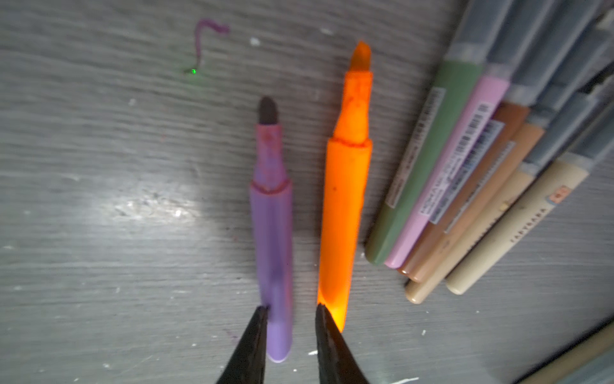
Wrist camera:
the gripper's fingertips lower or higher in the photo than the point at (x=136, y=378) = higher
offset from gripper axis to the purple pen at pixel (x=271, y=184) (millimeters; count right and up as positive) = (-6, +58)
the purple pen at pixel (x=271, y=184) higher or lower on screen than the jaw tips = higher
